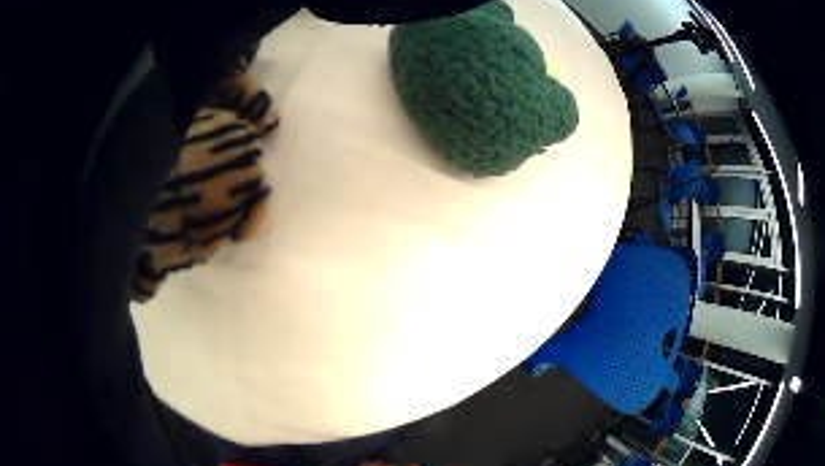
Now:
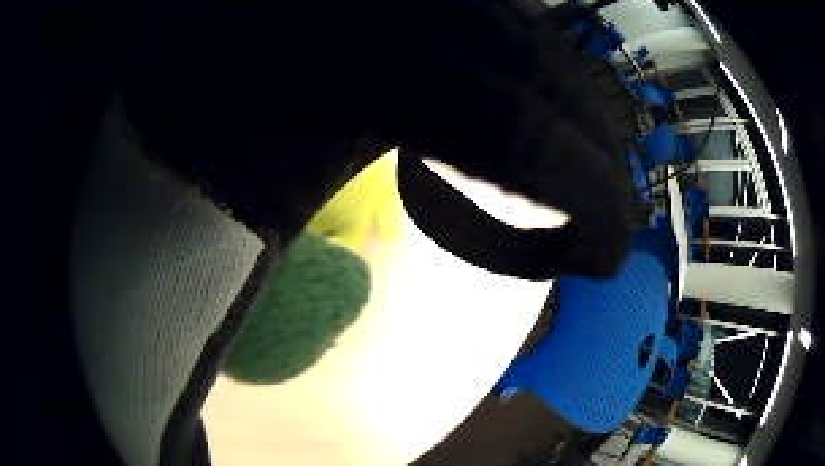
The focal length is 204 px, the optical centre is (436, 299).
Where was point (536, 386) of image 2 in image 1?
[571, 360]
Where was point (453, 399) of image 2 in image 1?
[558, 296]
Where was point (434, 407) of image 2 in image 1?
[545, 297]
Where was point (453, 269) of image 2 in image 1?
[572, 178]
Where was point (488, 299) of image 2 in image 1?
[589, 214]
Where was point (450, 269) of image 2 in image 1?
[570, 177]
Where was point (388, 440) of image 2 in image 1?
[500, 323]
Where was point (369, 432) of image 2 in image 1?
[487, 304]
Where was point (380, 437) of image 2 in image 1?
[494, 316]
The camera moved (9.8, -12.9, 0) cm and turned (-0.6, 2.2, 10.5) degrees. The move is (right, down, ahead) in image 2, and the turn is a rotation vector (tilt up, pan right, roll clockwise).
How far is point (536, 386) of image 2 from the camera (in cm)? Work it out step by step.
Match in image 1: (571, 360)
Lens distortion: too large to triangulate
Depth ≈ 47.2 cm
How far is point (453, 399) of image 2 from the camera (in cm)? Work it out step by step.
Match in image 1: (558, 296)
Lens distortion: too large to triangulate
Depth ≈ 19.5 cm
